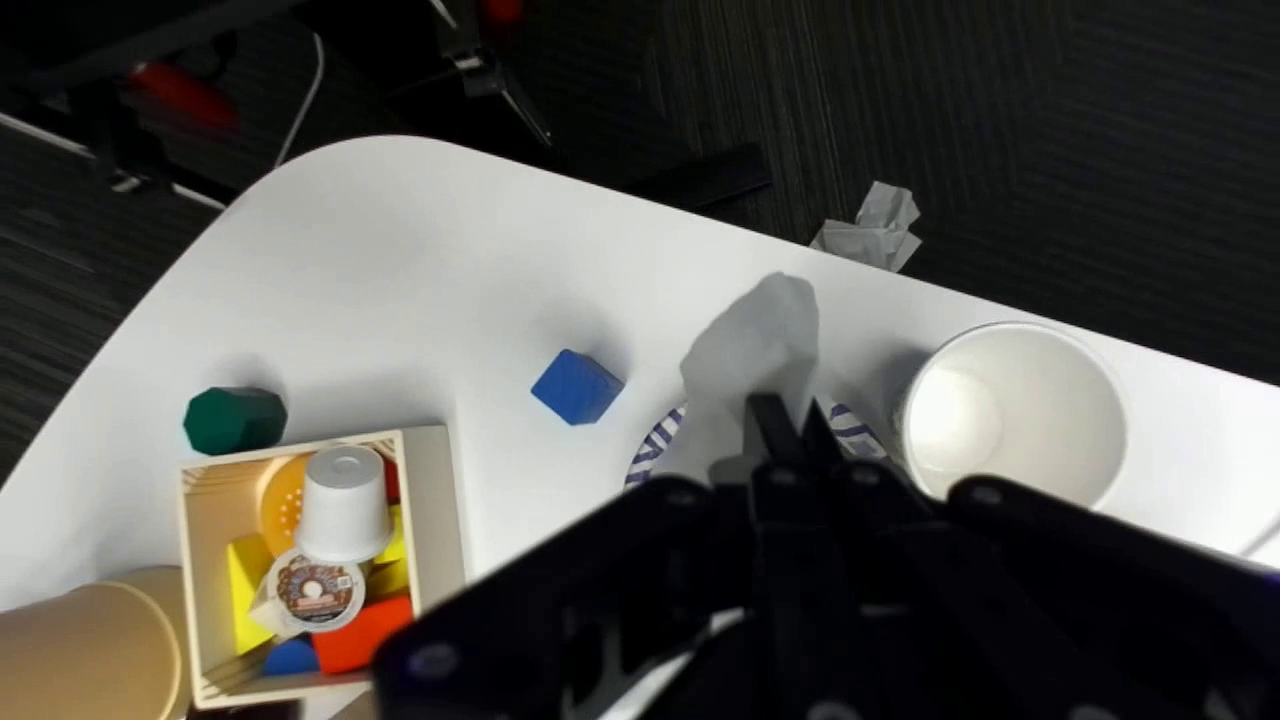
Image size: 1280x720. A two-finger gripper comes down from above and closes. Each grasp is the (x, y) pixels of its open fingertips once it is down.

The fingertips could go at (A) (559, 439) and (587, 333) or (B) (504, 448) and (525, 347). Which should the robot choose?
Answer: A

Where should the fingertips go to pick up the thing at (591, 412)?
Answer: [[545, 358], [616, 418]]

